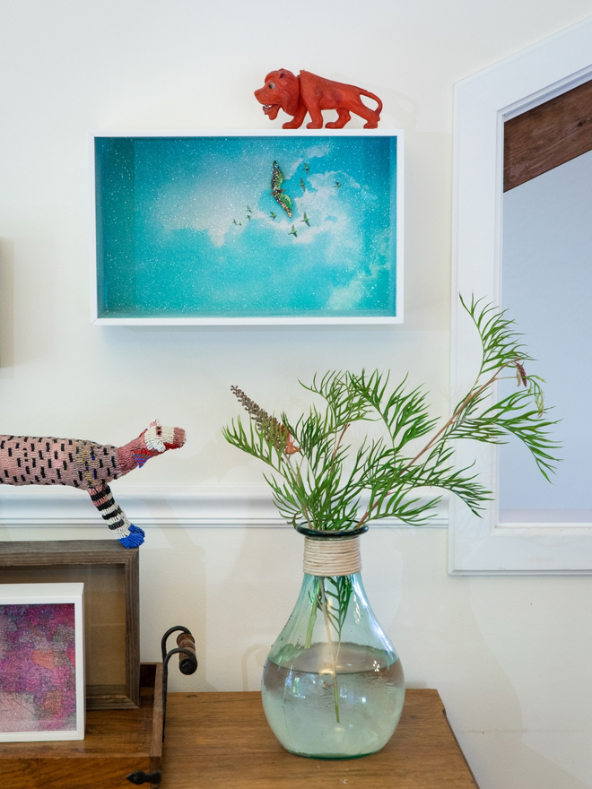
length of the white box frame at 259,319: 0.42 m.
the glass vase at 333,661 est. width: 0.17 m.
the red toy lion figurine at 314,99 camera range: 1.40 m.
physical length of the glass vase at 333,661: 0.29 m.
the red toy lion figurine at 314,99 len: 0.17 m.
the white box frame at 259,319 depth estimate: 1.39 m.
